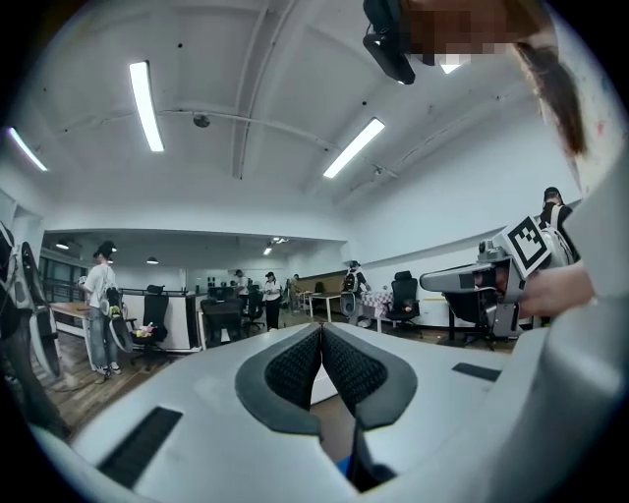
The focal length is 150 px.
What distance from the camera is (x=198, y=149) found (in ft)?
6.246

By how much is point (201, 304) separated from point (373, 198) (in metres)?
3.638

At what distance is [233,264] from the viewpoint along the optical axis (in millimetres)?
4649

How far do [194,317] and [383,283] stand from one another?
3635 mm

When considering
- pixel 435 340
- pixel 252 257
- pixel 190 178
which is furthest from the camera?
pixel 252 257

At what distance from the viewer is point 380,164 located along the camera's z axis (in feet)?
8.150

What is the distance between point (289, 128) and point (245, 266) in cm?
441.2

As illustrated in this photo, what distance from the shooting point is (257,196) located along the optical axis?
281.1 cm

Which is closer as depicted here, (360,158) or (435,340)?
(435,340)

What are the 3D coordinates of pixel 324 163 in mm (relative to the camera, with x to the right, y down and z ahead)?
(138, -1706, 2636)

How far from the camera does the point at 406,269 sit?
2614mm

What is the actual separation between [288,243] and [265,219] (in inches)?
112.57

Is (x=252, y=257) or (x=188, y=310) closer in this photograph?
(x=188, y=310)

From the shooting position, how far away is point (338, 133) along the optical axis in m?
2.049

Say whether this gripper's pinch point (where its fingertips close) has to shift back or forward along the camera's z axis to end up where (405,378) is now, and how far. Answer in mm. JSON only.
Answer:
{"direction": "back", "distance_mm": 67}

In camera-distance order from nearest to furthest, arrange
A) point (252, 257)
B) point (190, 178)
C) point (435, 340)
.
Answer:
point (435, 340) → point (190, 178) → point (252, 257)

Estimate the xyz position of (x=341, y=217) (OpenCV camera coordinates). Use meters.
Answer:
(0.620, -0.877, 3.779)

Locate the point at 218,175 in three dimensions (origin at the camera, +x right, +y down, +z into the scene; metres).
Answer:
(-1.981, -1.524, 2.460)

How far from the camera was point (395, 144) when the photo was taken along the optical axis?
6.635 feet

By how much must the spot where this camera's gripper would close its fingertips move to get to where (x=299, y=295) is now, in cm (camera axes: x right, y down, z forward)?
(-67.6, 154.8, 513.2)

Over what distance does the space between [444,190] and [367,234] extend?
185.1 centimetres

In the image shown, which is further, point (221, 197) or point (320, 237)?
point (320, 237)

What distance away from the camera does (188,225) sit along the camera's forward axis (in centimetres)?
207.7

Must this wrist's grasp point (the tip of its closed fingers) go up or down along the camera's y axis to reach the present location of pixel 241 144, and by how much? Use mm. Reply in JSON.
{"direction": "up", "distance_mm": 1795}

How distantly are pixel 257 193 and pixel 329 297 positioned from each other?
2987mm

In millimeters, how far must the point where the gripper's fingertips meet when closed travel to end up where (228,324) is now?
2002

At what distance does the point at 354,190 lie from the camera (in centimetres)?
320.3
